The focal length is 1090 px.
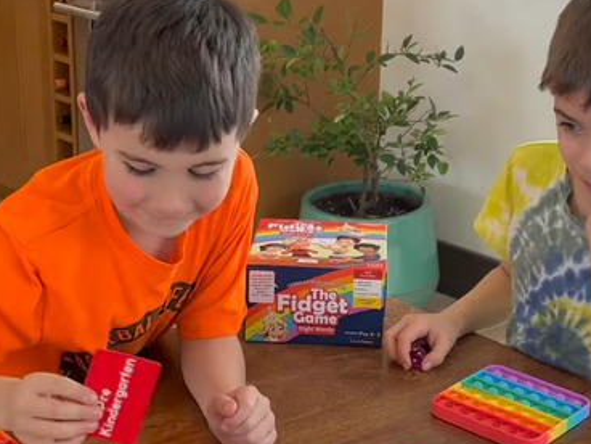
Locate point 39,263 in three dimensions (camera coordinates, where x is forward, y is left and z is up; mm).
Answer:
(1109, 255, -41)

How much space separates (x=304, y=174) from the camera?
11.2 ft

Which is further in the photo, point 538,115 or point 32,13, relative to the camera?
point 32,13

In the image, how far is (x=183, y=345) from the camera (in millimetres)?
1258

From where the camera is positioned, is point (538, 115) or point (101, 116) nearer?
point (101, 116)

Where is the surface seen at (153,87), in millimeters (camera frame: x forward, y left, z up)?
(1030, 132, 125)

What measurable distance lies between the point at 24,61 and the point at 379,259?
2.84 m

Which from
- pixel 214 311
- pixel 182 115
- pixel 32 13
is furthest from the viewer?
pixel 32 13

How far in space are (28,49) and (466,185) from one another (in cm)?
162

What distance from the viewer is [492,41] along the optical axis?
305 cm

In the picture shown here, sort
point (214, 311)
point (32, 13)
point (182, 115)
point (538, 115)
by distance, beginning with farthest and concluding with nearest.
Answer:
point (32, 13), point (538, 115), point (214, 311), point (182, 115)

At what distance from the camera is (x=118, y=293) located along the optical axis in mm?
1169

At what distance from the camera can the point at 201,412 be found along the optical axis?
3.66ft

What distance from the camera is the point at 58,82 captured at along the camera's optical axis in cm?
378

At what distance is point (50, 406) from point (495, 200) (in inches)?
29.0

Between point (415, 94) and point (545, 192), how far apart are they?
6.32ft

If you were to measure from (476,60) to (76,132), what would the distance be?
1420 mm

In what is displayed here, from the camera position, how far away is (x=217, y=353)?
1.20 metres

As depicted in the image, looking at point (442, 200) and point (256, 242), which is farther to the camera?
point (442, 200)

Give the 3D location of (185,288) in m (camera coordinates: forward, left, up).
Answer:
(1.26, 0.13, -0.08)

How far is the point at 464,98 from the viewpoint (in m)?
3.19

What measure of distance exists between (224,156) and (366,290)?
295 millimetres

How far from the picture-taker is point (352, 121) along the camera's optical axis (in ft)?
9.79
